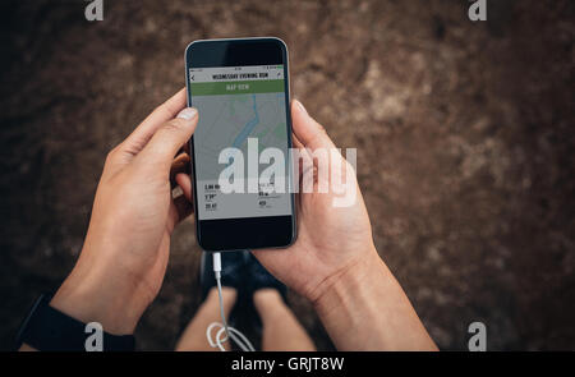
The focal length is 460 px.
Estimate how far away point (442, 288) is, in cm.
43.0
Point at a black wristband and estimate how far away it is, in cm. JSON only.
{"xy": [63, 331], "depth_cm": 28.1}
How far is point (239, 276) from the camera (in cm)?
42.4
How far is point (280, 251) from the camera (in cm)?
32.3
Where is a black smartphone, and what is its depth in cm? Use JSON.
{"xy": [242, 143], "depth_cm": 30.9}
